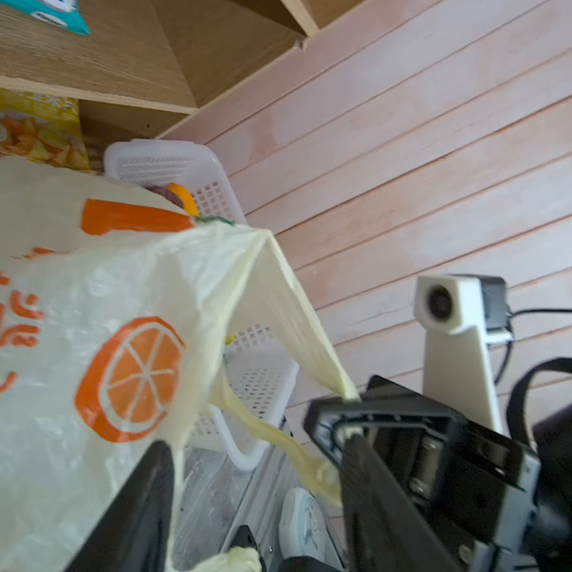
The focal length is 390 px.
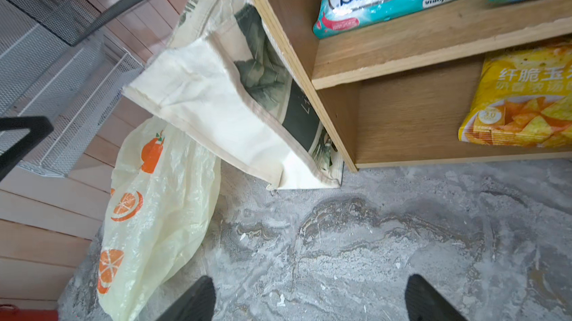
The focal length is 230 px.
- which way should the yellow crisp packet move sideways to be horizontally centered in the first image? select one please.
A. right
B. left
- A
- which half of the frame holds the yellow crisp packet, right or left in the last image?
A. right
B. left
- A
